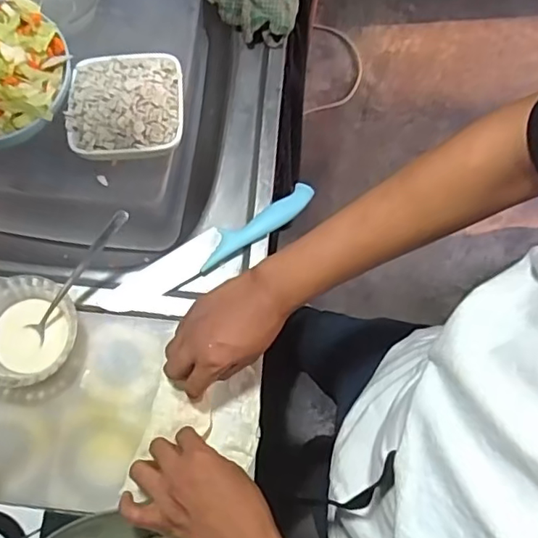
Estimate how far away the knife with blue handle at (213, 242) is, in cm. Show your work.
Edge pixels: (91, 309), (311, 187)
Real span ≈ 27.8 cm
Apparent span = √((311 − 91)² + (309 − 187)²) = 252 px
Focal length ≈ 550 px
Depth = focal length × real span ÷ apparent span = 550 × 27.8 ÷ 252 = 60.7 cm
